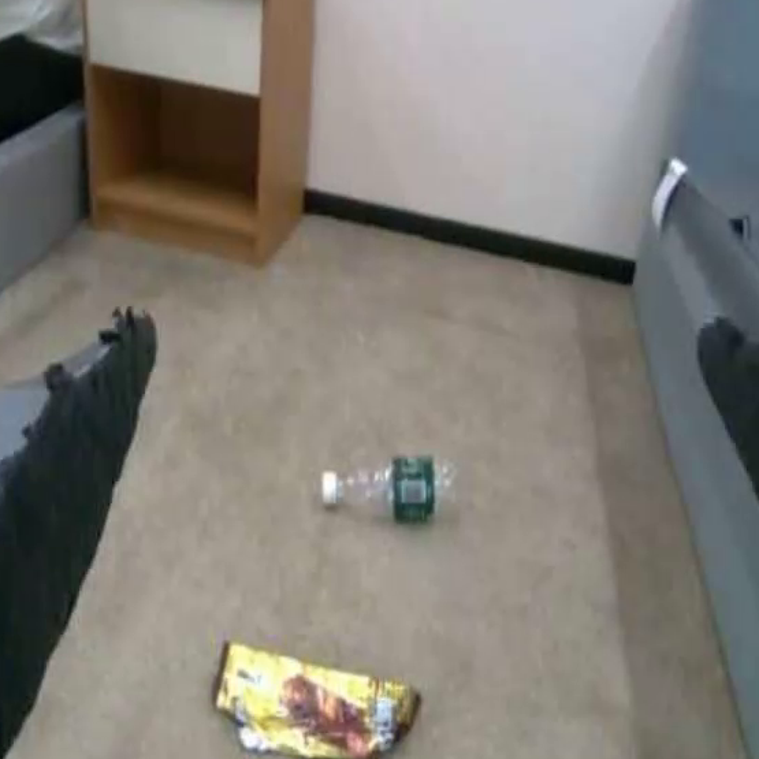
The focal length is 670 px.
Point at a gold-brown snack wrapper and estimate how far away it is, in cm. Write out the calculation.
Location: (316, 702)
Opposite edges: (214, 689), (403, 734)
Span in pixels = √((403 - 214)² + (734 - 689)²) = 194 px
Real span ≈ 18.9 cm
Depth = focal length × real span / span in pixels = 670 × 18.9 / 194 = 65.3 cm
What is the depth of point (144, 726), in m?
0.64
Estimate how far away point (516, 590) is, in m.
0.83
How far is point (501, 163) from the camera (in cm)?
160.3
